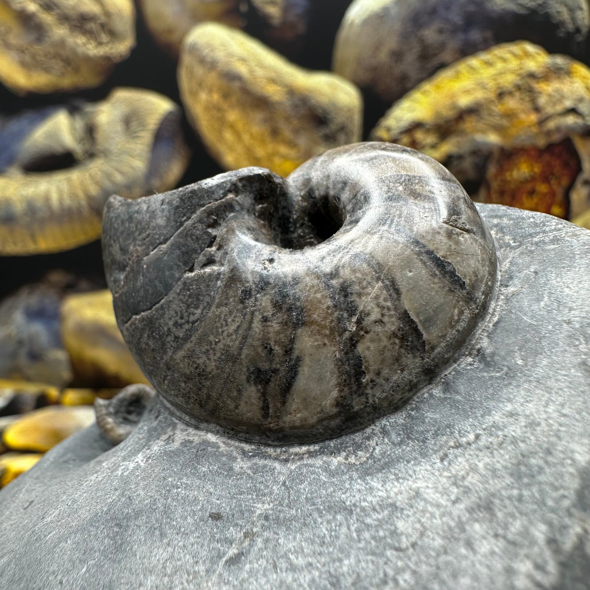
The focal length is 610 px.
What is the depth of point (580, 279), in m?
0.07
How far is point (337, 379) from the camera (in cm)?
6.2
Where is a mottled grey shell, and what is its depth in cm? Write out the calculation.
Pixel: (301, 290)
Opposite edges: (118, 316), (495, 260)
Size in the image = sqrt((495 - 118)^2 + (316 - 260)^2) = 381 px
Physical size ≈ 4.0 cm
Distance = focal length * physical size / size in the image = 610 * 4.0 / 381 = 6.4 cm
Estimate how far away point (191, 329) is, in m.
0.07
